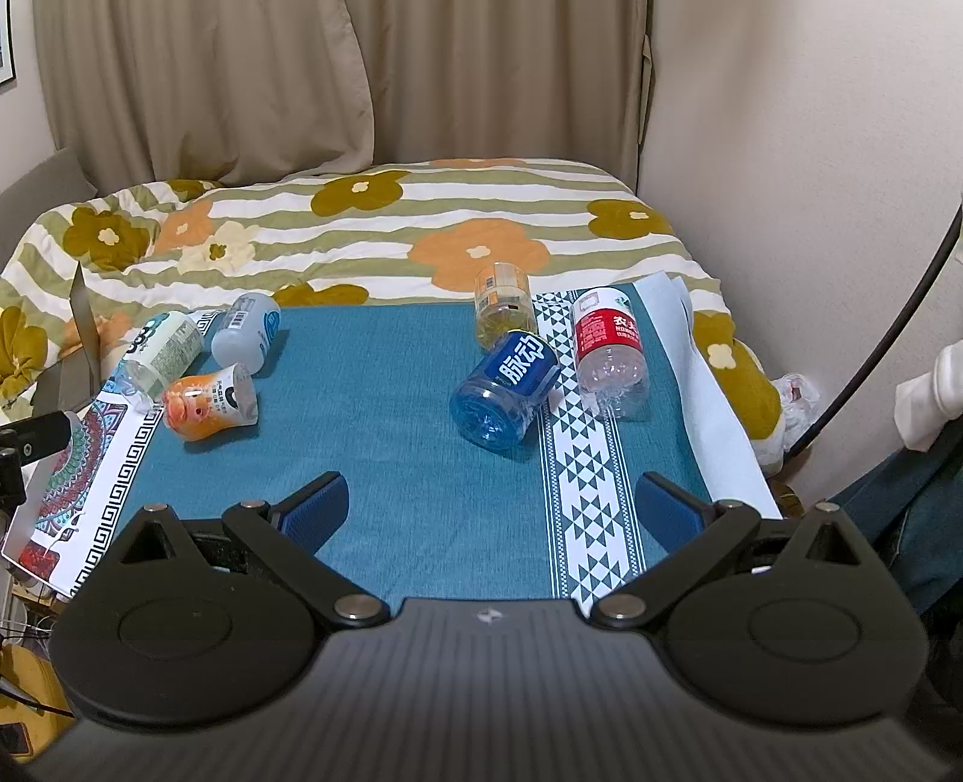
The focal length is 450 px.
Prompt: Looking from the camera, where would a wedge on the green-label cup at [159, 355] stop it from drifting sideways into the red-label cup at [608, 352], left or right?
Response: Right.

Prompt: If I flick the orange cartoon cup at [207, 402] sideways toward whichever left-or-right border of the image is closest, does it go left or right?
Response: Left.

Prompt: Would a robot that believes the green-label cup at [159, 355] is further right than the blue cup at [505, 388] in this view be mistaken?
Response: Yes.

